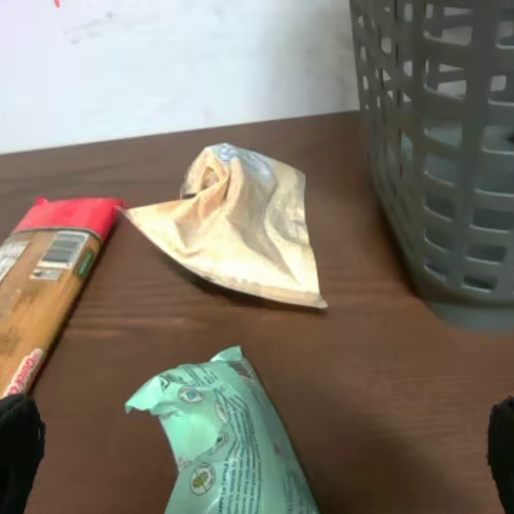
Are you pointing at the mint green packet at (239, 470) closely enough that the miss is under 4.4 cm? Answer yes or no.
No
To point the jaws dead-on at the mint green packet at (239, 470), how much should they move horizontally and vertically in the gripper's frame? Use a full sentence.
The alignment correction needed for the mint green packet at (239, 470) in the tool frame is 1.0 cm left and 9.6 cm down.
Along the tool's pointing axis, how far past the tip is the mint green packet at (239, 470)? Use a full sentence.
Moving straight along its axis, the tool tip reaches the level of the mint green packet at (239, 470) after 6.7 cm.
